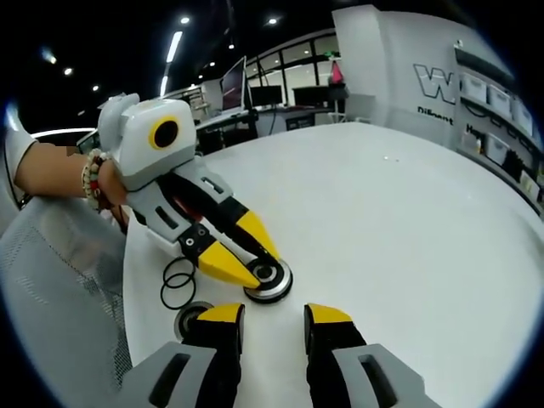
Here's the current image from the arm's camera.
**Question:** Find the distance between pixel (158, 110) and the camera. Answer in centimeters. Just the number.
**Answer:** 9.1

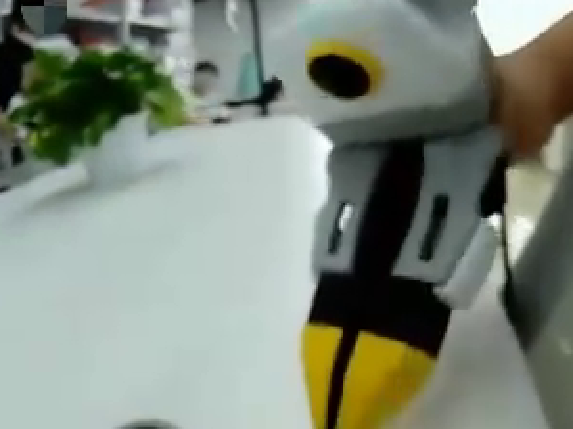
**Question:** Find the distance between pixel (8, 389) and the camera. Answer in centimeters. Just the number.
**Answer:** 19.1

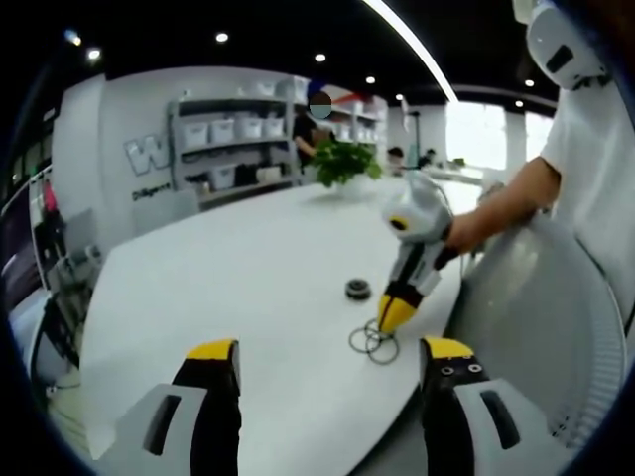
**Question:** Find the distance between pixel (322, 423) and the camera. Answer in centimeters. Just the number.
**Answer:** 15.5

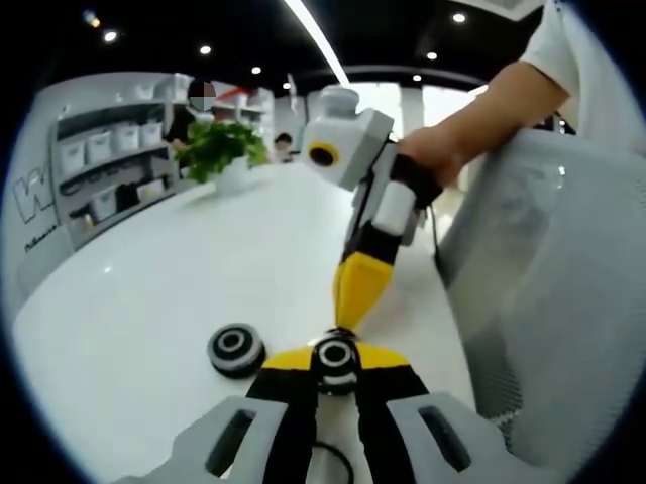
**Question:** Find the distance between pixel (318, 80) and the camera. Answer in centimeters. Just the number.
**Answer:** 422.9

